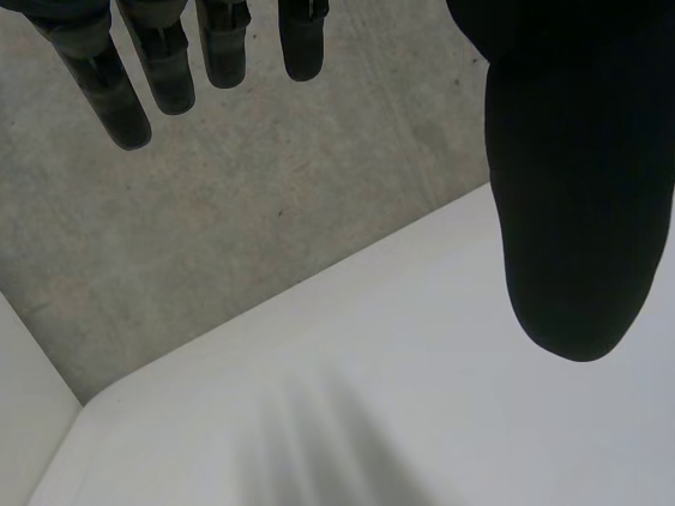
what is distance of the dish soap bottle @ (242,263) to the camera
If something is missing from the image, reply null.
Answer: null
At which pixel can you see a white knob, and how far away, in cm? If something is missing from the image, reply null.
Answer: null
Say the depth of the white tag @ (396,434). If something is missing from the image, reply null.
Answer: null
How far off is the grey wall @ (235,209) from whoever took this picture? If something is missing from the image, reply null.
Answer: 63.5 cm.
